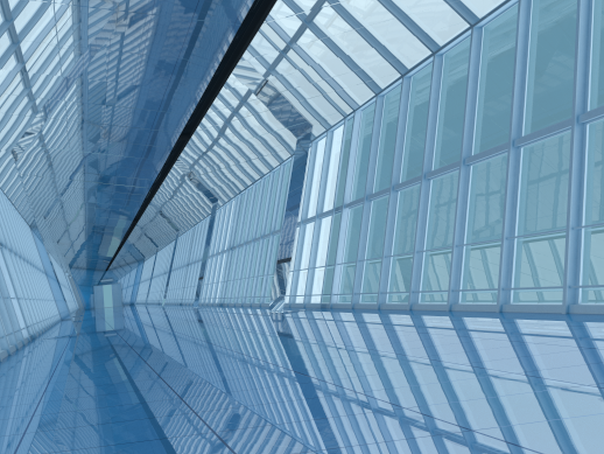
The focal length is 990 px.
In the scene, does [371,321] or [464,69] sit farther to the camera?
[464,69]

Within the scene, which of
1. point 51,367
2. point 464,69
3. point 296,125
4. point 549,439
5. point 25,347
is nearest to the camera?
point 549,439

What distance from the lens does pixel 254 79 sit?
1536cm

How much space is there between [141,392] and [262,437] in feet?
10.1

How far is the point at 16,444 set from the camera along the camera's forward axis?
19.0 ft

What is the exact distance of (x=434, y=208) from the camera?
35337mm

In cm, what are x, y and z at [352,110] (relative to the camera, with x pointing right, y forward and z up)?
(126, 2453, 280)

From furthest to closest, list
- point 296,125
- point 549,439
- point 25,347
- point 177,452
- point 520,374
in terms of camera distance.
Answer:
point 296,125 > point 25,347 > point 520,374 > point 177,452 > point 549,439

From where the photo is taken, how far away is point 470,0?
14455 mm

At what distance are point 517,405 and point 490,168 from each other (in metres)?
30.3

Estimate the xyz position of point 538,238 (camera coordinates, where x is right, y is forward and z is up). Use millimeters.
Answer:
(7582, 34361, -182)

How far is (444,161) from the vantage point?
3583 cm

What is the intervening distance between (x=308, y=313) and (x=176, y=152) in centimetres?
447

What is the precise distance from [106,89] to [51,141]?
21.0ft

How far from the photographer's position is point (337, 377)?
7735 millimetres

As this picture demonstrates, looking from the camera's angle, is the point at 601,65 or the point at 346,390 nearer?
the point at 346,390

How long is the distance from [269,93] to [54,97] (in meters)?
3.74

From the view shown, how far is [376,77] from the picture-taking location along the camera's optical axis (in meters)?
19.8

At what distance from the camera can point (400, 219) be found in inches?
1439

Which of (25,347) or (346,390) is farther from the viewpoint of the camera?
(25,347)

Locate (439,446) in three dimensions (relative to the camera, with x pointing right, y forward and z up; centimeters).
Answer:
(53, 445, -83)

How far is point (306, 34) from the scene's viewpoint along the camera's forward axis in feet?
42.7

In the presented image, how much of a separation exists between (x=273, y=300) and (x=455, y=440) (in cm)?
2170
